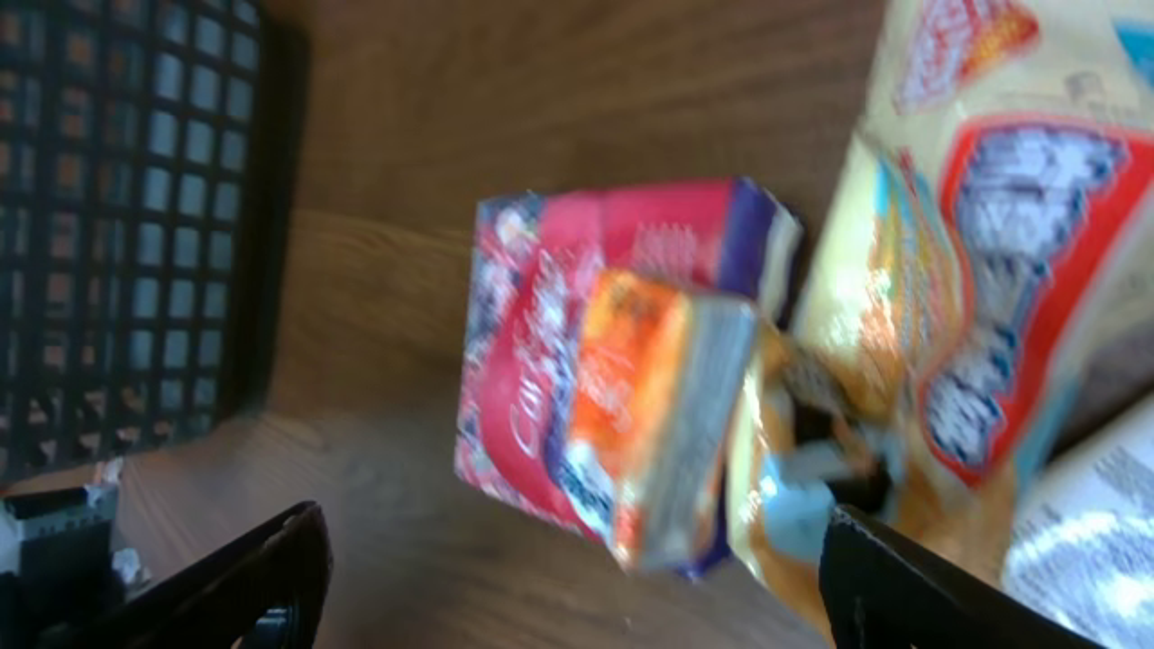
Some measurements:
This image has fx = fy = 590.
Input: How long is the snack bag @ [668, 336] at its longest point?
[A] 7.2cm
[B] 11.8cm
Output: [A]
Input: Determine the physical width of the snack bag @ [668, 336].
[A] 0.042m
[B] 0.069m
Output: [A]
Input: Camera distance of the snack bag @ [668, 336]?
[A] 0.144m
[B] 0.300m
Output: [A]
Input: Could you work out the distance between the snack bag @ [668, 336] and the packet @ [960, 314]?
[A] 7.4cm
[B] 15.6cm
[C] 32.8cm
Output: [A]
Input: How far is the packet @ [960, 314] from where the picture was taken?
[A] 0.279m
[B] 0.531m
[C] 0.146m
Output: [C]
